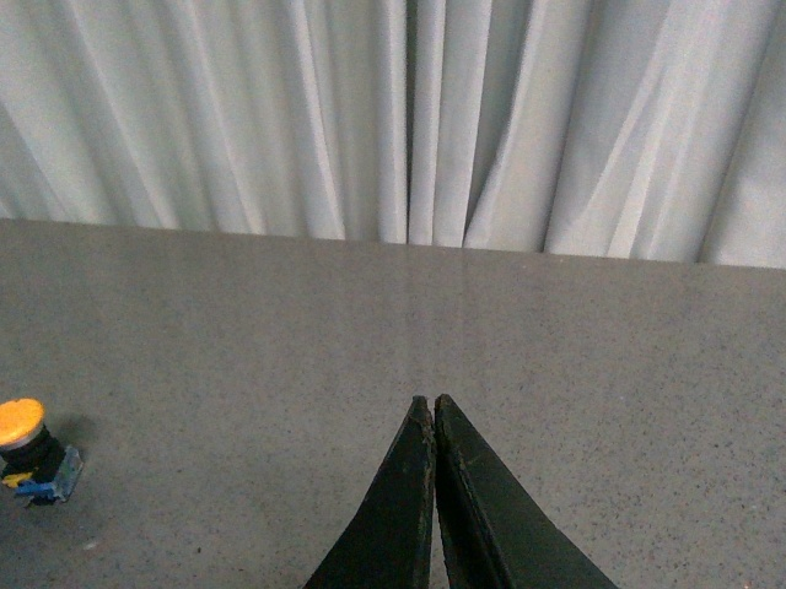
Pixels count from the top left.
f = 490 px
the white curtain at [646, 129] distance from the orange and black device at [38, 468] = 59cm
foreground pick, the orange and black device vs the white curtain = the orange and black device
